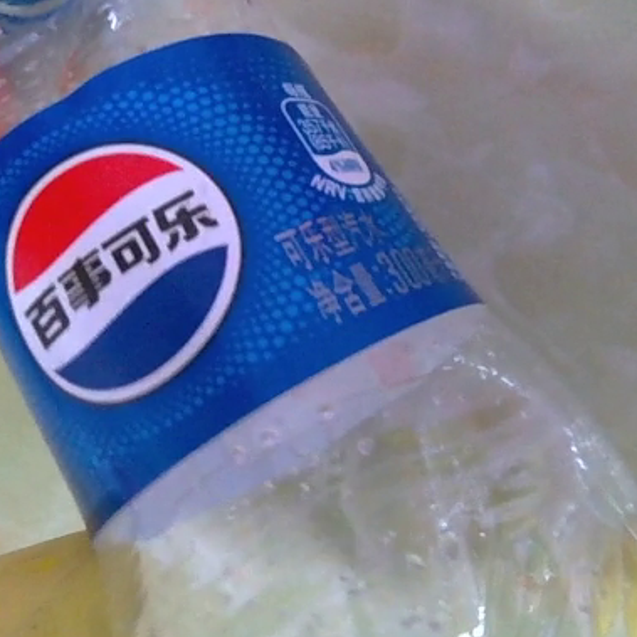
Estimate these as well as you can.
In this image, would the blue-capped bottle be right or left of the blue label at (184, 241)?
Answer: right
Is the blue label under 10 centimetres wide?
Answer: yes
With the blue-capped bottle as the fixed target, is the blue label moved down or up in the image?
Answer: down
